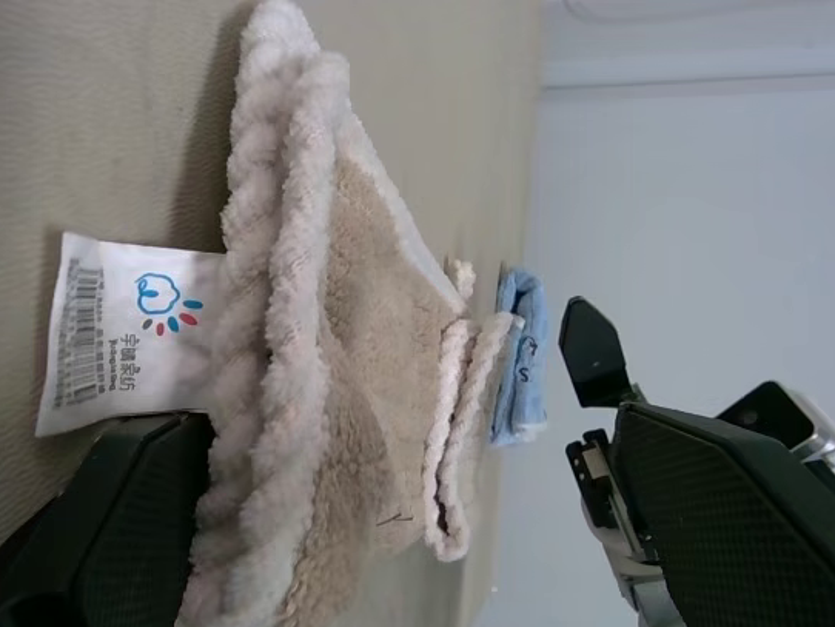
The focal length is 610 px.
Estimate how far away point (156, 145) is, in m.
0.097
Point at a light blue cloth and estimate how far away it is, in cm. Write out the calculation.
Position in the image: (519, 415)
Edges: (517, 442), (525, 271)
Size in pixels = √((525 - 517)² + (442 - 271)²) = 171 px
Real size ≈ 15.1 cm
Distance from the camera = focal length · real size / size in pixels = 610 · 15.1 / 171 = 53.9 cm
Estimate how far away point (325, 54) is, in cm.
10.1
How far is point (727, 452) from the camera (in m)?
0.073
